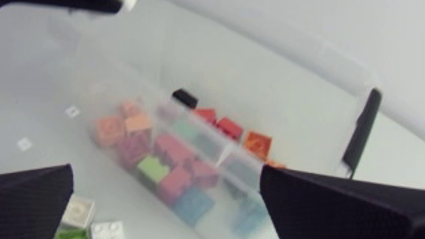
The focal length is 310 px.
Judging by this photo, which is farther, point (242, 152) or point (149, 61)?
point (149, 61)

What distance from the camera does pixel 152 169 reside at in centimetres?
29.3

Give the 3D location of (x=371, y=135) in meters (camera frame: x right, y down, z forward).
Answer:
(0.277, 0.032, 0.484)

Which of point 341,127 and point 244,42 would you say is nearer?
point 341,127

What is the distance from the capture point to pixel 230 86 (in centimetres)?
37.8

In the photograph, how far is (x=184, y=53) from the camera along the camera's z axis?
39.5 centimetres

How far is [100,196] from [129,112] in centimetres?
12.9

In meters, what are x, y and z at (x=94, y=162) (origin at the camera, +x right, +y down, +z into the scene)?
(-0.142, 0.054, 0.351)

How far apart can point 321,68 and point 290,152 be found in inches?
4.46

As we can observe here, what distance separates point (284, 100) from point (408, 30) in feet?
1.01

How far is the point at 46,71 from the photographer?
0.44 m

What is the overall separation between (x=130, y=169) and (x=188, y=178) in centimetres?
11.4

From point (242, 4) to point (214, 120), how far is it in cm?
14.9

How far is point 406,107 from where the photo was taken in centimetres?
51.3

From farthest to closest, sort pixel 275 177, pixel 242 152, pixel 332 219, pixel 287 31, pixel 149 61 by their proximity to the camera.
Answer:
pixel 149 61, pixel 287 31, pixel 242 152, pixel 275 177, pixel 332 219

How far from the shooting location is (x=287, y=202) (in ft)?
0.29

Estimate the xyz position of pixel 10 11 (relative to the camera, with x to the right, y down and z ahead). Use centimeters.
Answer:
(-45.2, -24.1, 55.4)

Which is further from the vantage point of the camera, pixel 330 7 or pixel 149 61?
pixel 330 7

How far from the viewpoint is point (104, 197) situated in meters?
0.32

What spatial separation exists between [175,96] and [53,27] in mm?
203

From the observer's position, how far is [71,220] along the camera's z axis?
0.28 metres

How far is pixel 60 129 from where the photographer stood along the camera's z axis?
1.222 feet

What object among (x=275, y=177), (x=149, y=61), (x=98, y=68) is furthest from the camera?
(x=149, y=61)
